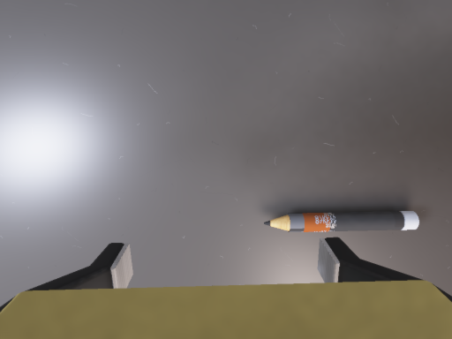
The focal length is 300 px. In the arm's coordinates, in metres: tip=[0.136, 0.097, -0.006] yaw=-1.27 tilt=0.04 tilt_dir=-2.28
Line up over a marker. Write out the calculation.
Marker: at (346, 222)
Spot straight below the gripper: (221, 187)
Error right in the image ~ 0.092 m
Error up in the image ~ -0.025 m
Image right, in the arm's axes = (cos(yaw), sin(yaw)) = (cos(-1.27), sin(-1.27)) = (0.296, -0.955)
Image up, in the arm's axes = (-sin(yaw), cos(yaw)) = (0.955, 0.296)
Move = error right * image right + error up * image up = 0.092 * (0.296, -0.955) + (-0.025) * (0.955, 0.296) = (0.003, -0.095) m
Target = tip + move = (0.136, 0.097) + (0.003, -0.095) = (0.139, 0.002) m
Distance to move = sqrt(0.003**2 + (-0.095)**2) = 0.095 m
Already lined up (within 0.02 m)? 0.095 >= 0.02, so no
